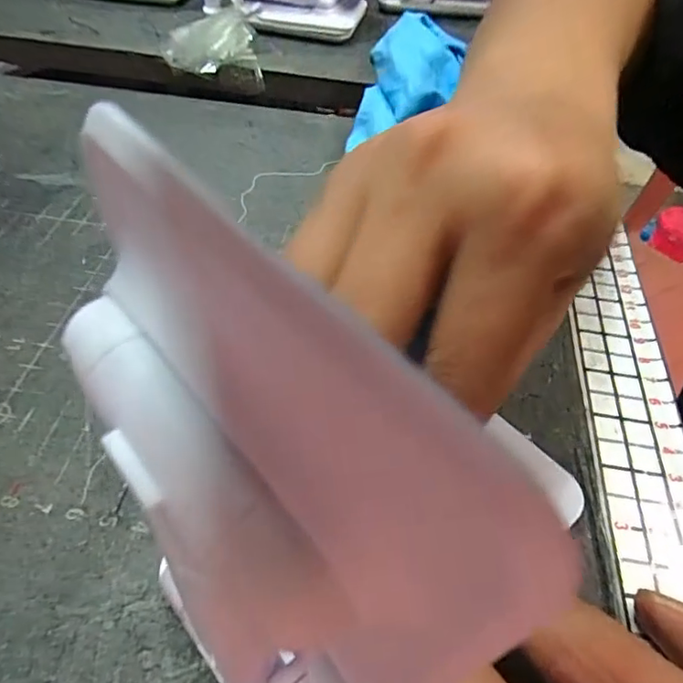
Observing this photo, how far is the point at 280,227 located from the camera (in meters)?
0.236

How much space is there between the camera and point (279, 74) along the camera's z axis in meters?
0.340

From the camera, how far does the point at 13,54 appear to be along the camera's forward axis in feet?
1.163

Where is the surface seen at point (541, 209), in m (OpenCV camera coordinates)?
(0.039, -0.026, 0.106)

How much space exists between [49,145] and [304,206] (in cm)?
13.6

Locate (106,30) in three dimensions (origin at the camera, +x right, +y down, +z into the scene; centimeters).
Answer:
(-16.2, -21.2, 36.6)

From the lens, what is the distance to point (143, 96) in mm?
310

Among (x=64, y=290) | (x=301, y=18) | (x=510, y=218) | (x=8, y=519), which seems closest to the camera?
(x=510, y=218)

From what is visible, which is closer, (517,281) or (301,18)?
(517,281)

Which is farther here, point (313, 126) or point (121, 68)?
point (121, 68)

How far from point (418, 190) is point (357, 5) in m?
0.351

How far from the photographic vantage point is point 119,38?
353 millimetres

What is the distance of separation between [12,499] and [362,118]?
230 mm

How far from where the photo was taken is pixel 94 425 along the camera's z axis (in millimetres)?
166

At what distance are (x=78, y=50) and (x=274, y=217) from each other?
0.223 m

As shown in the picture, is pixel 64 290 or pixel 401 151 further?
pixel 64 290

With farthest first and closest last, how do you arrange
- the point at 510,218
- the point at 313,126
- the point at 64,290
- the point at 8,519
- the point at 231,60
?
the point at 231,60
the point at 313,126
the point at 64,290
the point at 8,519
the point at 510,218

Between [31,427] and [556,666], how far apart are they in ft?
0.516

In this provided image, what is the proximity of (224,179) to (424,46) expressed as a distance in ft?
0.482

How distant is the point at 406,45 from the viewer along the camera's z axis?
30.5 centimetres

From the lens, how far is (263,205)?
25.0cm

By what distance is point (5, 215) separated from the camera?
23.2 centimetres

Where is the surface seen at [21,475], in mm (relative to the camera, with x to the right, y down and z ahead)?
(-95, 40, 153)
